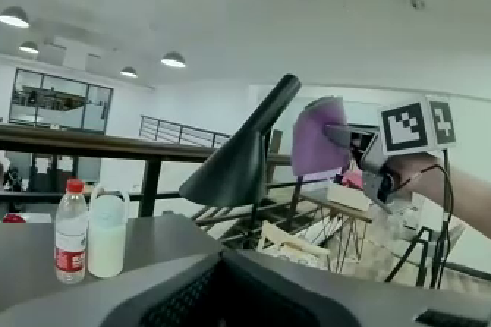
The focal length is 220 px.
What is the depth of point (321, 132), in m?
0.378
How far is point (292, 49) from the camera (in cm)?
356.1
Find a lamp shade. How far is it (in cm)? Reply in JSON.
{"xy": [249, 153], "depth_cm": 36.4}
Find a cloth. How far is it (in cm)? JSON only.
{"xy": [317, 135], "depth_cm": 38.1}
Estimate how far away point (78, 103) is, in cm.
574.8
